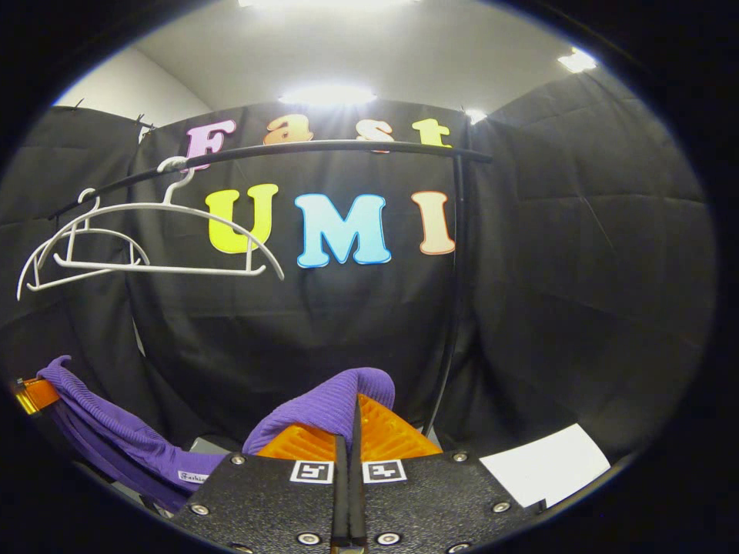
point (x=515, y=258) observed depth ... 81.2 cm
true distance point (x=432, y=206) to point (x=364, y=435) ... 99.1 cm
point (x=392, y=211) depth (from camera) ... 92.3 cm
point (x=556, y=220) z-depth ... 61.1 cm
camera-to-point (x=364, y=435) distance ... 8.9 cm
